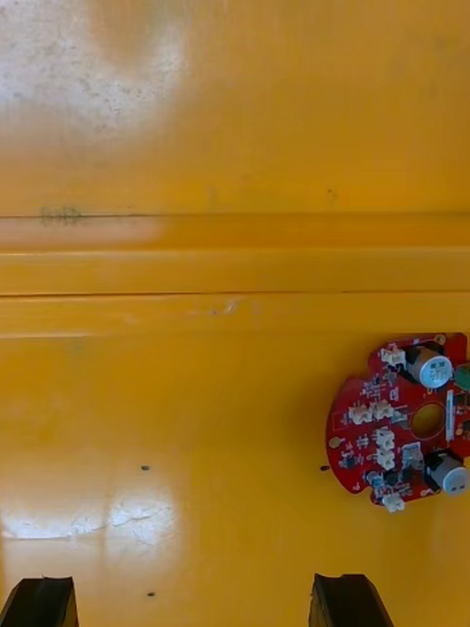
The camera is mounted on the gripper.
1. Who's farther from the camera here, the surface at column 420, row 583 or the surface at column 67, row 293?
A. the surface at column 420, row 583
B. the surface at column 67, row 293
A.
2. Who's farther from the camera here, the surface at column 231, row 185 or the surface at column 329, row 565?
A. the surface at column 329, row 565
B. the surface at column 231, row 185
A.
3. Who's farther from the camera here, the surface at column 129, row 55 or the circuit board located at column 416, row 418?
A. the circuit board located at column 416, row 418
B. the surface at column 129, row 55
A.
4. how far the circuit board located at column 416, row 418 from the surface at column 67, row 293
A. 18.5 cm
B. 11.8 cm
C. 45.1 cm
D. 28.9 cm
A.
5. Please estimate how far the surface at column 420, row 583 lies from the surface at column 231, row 185.
A. 117.9 cm
B. 42.1 cm
C. 70.5 cm
D. 25.2 cm
D.
6. Need depth of the surface at column 239, row 561 from the camera.
A. 29.2 cm
B. 18.4 cm
C. 7.3 cm
D. 11.6 cm
A.
